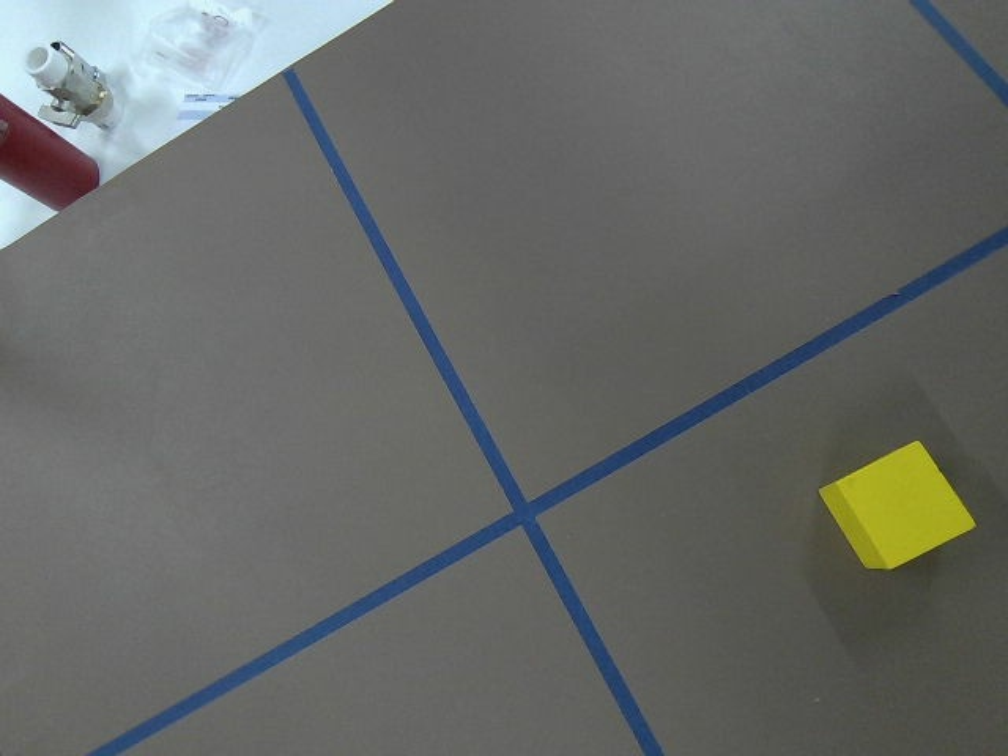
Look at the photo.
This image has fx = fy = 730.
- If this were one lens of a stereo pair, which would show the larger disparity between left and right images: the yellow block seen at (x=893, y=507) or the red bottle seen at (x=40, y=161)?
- the yellow block
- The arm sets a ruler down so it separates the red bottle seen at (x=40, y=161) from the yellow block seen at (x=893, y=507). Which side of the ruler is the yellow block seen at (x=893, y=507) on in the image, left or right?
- right
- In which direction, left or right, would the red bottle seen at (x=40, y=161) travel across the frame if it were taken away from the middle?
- left
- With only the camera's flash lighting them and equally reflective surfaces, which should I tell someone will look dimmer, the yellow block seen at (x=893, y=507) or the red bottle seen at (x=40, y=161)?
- the red bottle
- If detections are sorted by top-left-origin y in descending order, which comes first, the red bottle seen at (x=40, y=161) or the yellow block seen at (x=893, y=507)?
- the yellow block
